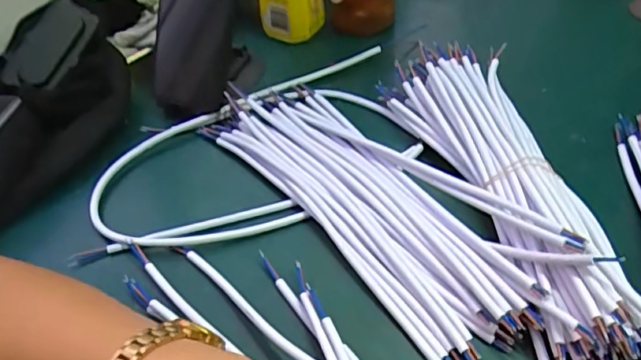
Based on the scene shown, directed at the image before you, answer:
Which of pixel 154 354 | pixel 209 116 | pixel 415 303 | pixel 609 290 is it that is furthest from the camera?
pixel 209 116

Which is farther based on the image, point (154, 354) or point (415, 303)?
point (415, 303)

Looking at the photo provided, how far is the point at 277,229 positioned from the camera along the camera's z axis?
0.412 m

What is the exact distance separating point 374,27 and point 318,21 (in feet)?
0.211

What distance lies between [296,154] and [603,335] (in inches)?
10.24

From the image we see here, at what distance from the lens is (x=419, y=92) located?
487 millimetres

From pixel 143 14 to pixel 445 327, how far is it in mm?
462

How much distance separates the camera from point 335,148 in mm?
451

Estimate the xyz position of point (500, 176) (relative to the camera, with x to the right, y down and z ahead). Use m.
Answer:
(0.129, -0.003, 0.385)

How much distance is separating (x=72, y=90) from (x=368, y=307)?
333 millimetres

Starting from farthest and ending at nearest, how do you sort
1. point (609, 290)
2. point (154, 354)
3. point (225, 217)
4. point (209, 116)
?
point (209, 116) → point (225, 217) → point (609, 290) → point (154, 354)

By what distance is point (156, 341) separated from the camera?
0.235 metres

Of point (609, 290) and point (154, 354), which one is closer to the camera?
point (154, 354)

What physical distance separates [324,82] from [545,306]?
0.999ft

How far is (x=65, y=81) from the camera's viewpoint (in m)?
0.498

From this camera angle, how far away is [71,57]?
0.517m

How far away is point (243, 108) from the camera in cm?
49.9

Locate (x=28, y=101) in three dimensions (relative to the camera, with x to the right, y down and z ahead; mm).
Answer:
(-256, -69, 468)

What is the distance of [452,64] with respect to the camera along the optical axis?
1.570ft

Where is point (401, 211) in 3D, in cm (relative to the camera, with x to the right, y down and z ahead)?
(6.1, 2.4, 40.5)

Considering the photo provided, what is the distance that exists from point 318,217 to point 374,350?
114 millimetres

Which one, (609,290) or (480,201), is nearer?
(609,290)

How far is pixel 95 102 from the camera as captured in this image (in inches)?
19.52
